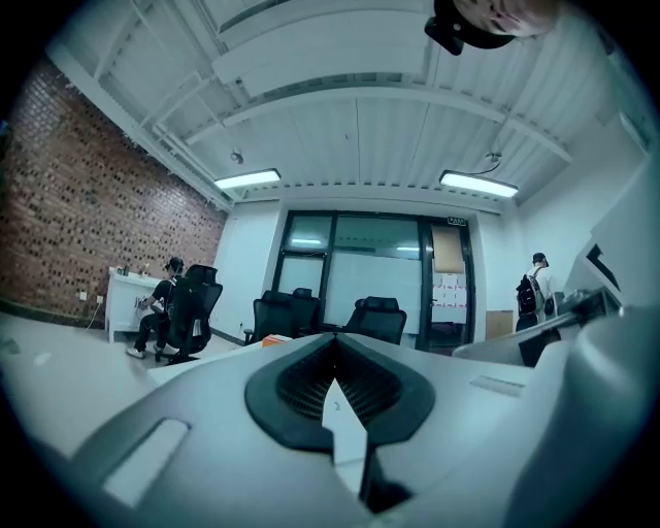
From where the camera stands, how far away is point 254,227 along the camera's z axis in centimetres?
268.6

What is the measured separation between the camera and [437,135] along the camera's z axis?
1.291 meters

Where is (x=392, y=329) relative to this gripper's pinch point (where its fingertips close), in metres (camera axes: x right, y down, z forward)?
(0.577, 0.637, 1.266)

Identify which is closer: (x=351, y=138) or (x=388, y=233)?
(x=351, y=138)

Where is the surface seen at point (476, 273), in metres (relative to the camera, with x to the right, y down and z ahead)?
(2.383, 0.250, 2.000)

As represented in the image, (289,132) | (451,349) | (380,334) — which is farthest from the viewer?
(451,349)

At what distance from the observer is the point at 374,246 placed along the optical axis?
257.3 cm

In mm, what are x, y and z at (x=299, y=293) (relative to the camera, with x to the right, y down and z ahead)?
(-512, 543, 2359)

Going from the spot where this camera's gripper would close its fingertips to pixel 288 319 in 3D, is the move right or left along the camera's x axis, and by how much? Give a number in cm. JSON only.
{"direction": "left", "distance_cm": 53.4}

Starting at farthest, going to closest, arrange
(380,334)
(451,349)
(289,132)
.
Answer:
(451,349)
(289,132)
(380,334)

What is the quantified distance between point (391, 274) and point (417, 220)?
113.0 cm

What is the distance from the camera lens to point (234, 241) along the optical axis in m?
2.685

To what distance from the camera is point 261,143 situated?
1738 mm

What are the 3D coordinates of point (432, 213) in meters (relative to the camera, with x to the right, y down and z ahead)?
(1.761, -0.788, 2.392)

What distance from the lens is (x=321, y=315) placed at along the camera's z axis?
2.386 m

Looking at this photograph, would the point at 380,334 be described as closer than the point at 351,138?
Yes

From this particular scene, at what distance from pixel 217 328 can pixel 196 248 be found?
4.938 ft

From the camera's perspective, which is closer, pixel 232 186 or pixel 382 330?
pixel 382 330

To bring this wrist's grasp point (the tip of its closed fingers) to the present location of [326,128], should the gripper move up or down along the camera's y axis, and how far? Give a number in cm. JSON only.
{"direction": "up", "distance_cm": 158.7}

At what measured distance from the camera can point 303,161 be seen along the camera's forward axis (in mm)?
2046

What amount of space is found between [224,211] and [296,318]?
264.0 cm

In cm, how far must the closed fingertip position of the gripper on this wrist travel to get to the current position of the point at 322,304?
241.6

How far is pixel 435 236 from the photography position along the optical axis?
2.393 metres

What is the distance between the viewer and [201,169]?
70.52 inches

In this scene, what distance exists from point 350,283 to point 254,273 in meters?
1.601

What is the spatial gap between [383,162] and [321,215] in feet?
4.710

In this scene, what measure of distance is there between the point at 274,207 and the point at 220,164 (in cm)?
125.7
